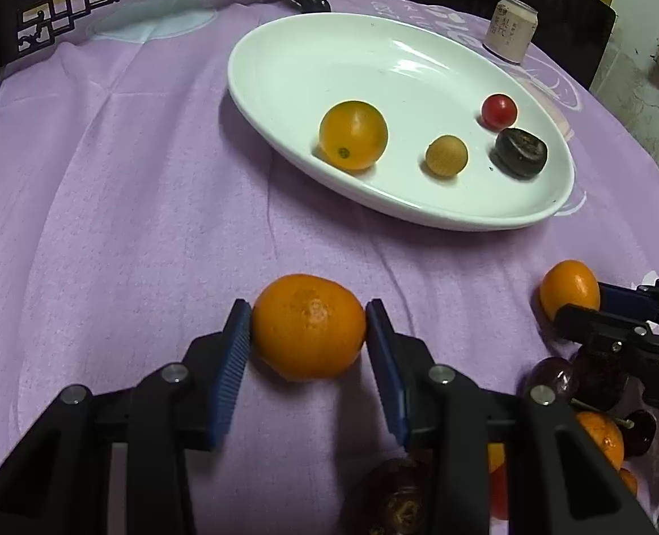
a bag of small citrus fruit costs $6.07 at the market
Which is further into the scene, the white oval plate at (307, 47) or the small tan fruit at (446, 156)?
the white oval plate
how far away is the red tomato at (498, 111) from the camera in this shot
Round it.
about 23cm
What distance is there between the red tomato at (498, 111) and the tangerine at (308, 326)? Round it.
about 23cm
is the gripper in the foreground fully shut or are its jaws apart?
its jaws are apart, with a gap between the two fingers.
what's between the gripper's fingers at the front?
a small round orange citrus fruit is between them.
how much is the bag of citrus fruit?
$6.07
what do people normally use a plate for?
it's normally used for serving or holding food.
